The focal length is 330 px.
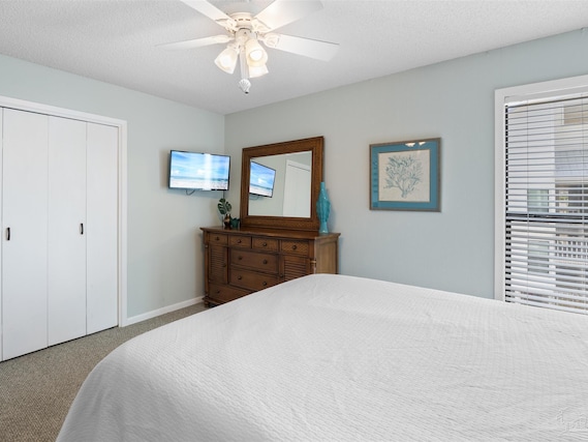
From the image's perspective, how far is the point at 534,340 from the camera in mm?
1254

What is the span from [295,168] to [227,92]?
3.53 ft

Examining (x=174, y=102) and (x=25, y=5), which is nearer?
(x=25, y=5)

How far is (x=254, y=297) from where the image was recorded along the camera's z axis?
1773 mm

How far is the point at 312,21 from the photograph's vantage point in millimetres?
2093

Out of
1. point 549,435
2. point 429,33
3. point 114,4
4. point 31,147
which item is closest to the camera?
point 549,435

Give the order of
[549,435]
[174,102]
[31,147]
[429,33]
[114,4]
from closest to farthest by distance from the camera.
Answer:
[549,435]
[114,4]
[429,33]
[31,147]
[174,102]

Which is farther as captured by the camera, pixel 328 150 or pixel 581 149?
pixel 328 150

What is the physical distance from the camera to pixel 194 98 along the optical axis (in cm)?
365

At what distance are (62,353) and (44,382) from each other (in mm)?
489

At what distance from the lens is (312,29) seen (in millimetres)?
2193

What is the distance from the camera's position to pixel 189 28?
7.08 ft

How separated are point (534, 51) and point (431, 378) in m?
2.55

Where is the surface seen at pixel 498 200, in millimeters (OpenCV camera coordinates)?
(1540, -155, 2508)

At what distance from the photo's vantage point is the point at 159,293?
3.69 meters

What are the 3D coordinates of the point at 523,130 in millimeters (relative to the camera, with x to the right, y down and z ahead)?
(1705, -669, 2482)

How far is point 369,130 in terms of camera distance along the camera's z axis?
3142 millimetres

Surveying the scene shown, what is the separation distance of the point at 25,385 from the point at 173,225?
1974 mm

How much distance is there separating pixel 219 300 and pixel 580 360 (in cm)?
331

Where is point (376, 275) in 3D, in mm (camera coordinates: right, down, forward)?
(777, 518, 3099)

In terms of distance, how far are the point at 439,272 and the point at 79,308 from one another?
3302 millimetres

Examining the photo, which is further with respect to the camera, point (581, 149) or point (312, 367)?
point (581, 149)

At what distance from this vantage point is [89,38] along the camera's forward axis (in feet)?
7.46
